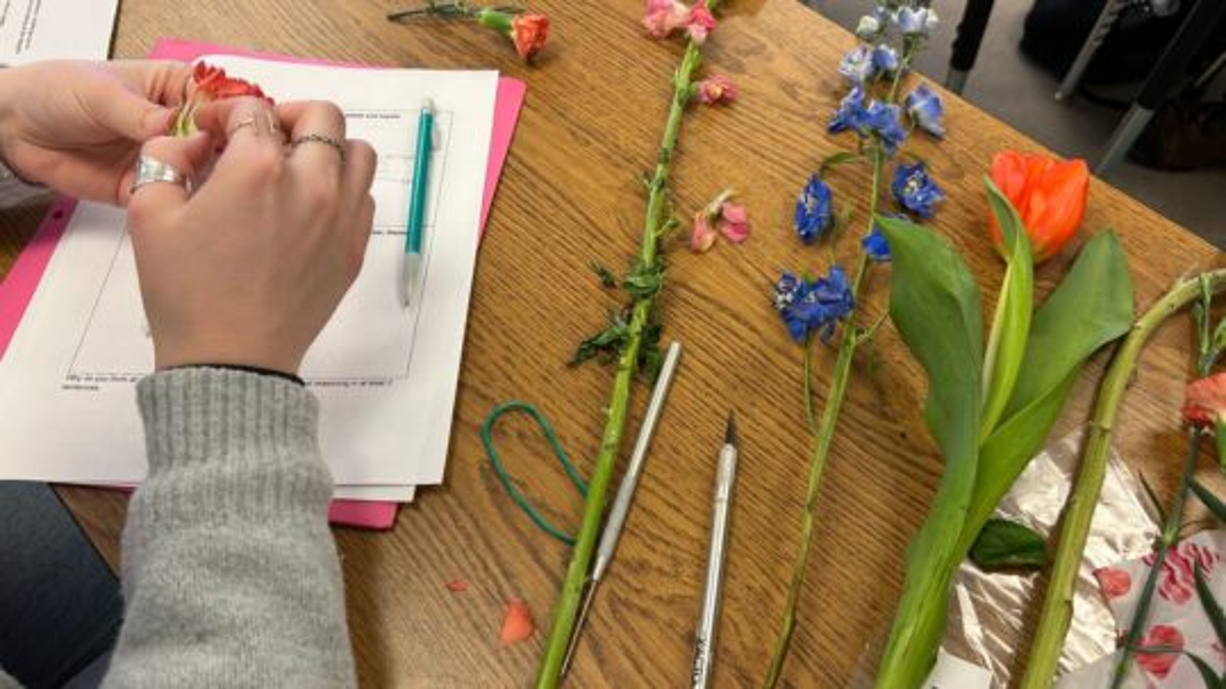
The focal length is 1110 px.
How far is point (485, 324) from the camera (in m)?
0.59
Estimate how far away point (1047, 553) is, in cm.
52.0
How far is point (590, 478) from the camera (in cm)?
54.5
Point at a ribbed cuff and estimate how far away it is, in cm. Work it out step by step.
Location: (230, 449)
Edge pixels: (146, 433), (326, 467)
Size in pixels = √((326 − 146)² + (467 − 433)²) = 183 px
Actual size ≈ 7.8 cm
Depth = focal length × actual size / size in pixels = 1110 × 7.8 / 183 = 47.3 cm
